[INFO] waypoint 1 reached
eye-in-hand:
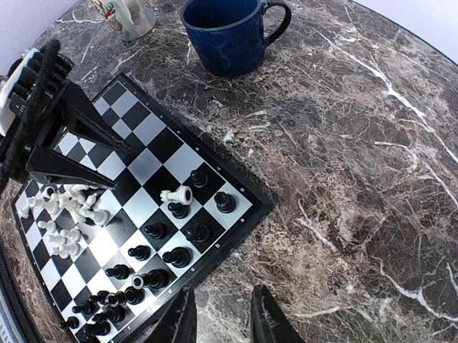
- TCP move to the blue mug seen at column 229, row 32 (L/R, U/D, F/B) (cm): right by 0.6; up by 11.8; forward by 18.9
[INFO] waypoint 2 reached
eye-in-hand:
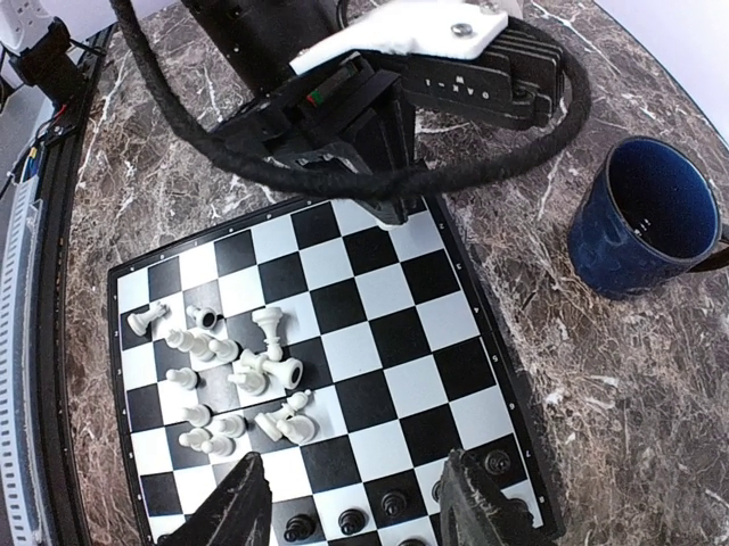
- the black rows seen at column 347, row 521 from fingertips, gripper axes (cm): left by 0.4; down by 12.9; forward by 5.4
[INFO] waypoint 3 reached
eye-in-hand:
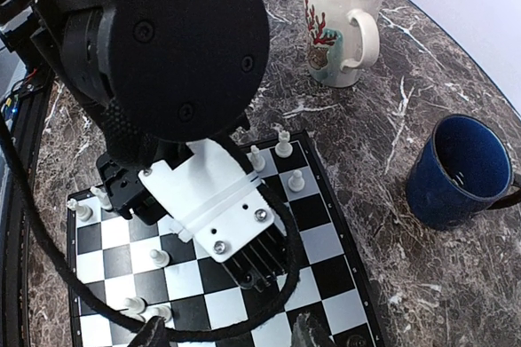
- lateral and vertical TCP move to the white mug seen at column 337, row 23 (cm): right by 11.2; up by 11.2
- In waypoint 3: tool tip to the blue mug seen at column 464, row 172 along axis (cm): 16.7
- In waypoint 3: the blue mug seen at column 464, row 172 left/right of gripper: right
